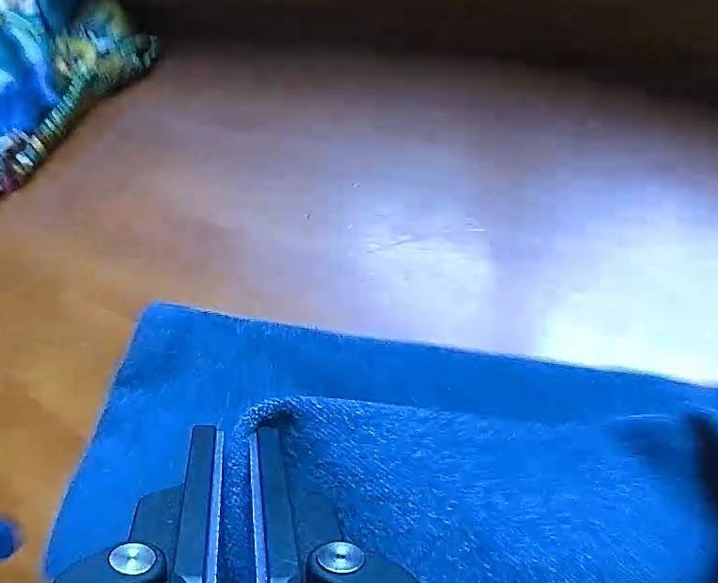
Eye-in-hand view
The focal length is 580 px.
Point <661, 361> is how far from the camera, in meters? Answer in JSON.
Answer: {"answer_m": 0.178}
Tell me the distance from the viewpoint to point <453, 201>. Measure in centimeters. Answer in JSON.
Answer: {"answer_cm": 22.9}
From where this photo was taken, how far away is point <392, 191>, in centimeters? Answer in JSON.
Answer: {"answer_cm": 23.9}
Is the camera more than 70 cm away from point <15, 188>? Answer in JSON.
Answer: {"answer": false}
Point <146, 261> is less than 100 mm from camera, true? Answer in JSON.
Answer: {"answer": false}
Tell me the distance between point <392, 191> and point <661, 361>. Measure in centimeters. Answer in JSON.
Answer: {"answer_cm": 12.6}
